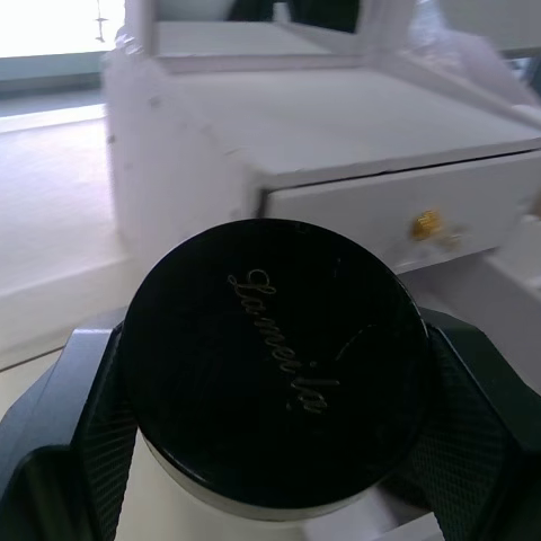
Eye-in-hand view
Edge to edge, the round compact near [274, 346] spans five centimetres.
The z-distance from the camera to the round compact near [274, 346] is seven centimetres.
